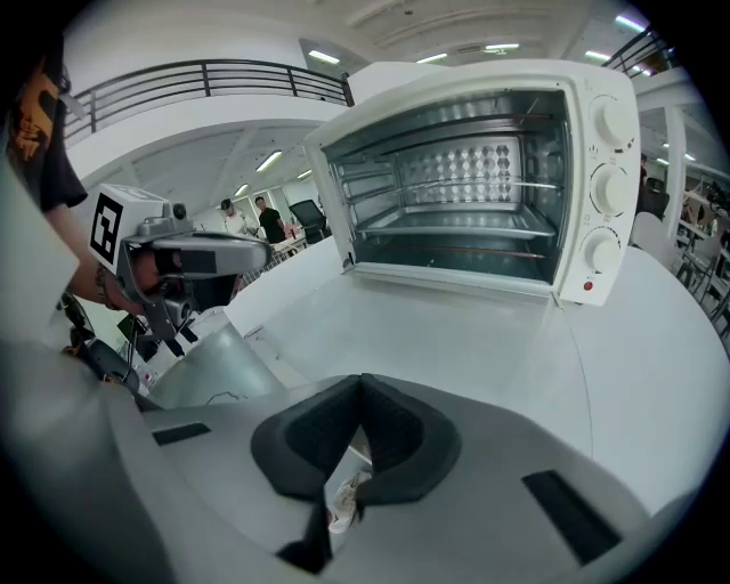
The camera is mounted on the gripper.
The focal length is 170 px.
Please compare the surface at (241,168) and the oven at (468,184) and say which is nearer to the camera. The oven at (468,184)
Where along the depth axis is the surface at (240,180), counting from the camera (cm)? 372.6 centimeters
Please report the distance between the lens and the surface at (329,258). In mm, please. 511 millimeters
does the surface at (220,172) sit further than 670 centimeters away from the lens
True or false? False
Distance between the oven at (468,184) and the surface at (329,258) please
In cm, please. 42.2 centimeters
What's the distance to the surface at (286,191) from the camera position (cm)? 488.7 centimeters
